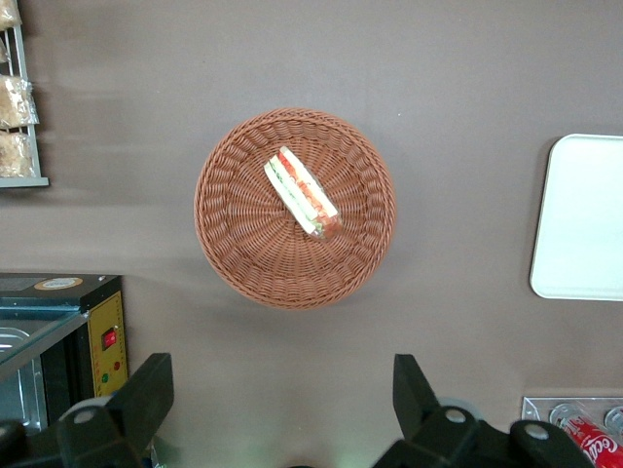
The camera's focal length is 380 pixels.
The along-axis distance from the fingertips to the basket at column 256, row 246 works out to 437mm.
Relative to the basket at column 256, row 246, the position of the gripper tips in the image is lower.
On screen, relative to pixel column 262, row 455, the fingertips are higher.
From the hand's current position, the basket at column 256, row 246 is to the left.
